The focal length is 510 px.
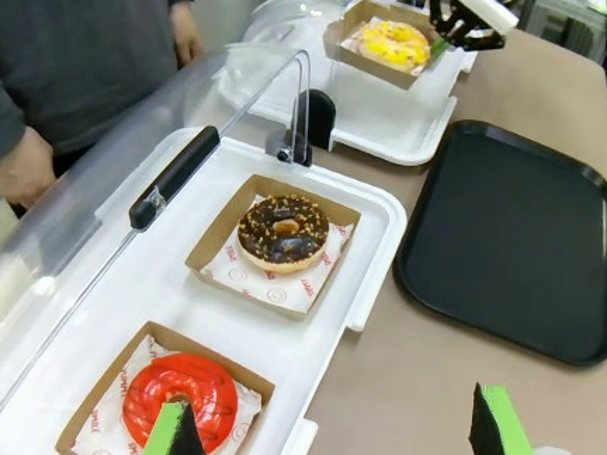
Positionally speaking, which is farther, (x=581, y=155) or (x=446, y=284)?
(x=581, y=155)

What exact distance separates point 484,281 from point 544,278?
0.080m

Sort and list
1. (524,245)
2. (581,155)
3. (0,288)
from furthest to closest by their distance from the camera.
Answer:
(581,155), (524,245), (0,288)

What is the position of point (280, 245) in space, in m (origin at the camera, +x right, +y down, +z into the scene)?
(-0.023, 0.017, 0.507)

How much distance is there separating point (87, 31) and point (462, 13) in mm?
441

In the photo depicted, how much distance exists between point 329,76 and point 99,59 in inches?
12.33

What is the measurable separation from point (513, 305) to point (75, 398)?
1.474 ft

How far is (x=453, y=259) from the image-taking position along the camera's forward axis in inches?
21.57

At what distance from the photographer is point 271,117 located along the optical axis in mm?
643

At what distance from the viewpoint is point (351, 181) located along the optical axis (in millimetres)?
583

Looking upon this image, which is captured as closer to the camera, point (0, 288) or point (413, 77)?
point (0, 288)

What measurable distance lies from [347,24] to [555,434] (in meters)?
0.564

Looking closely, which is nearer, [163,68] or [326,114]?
[326,114]

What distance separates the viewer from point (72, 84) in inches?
21.94

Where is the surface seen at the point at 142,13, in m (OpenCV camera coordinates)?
(-0.205, -0.275, 0.592)

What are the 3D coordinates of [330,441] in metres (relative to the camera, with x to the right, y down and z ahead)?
(0.023, 0.182, 0.407)

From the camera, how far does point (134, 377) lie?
1.348ft

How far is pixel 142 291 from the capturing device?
48.3 centimetres

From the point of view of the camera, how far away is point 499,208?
604 mm

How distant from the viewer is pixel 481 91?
0.778 metres

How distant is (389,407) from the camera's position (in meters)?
0.430

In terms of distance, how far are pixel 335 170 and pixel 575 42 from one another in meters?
1.509

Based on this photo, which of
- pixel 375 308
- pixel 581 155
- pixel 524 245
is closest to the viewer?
pixel 375 308
